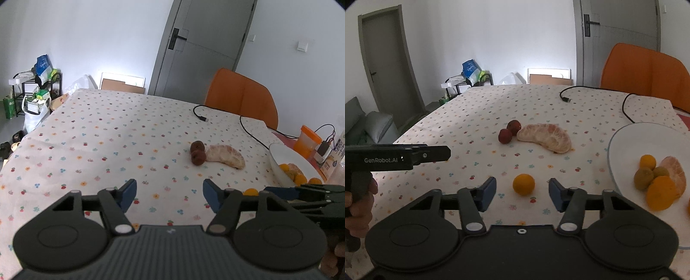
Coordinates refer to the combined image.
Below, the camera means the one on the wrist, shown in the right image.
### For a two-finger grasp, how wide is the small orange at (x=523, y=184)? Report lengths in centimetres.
2.6

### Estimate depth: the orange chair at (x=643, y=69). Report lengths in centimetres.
46.4

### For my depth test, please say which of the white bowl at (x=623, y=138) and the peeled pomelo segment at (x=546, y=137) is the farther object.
peeled pomelo segment

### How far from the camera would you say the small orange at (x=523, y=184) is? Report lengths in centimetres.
17.3

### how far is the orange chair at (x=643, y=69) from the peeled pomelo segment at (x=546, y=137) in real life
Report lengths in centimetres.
57.8

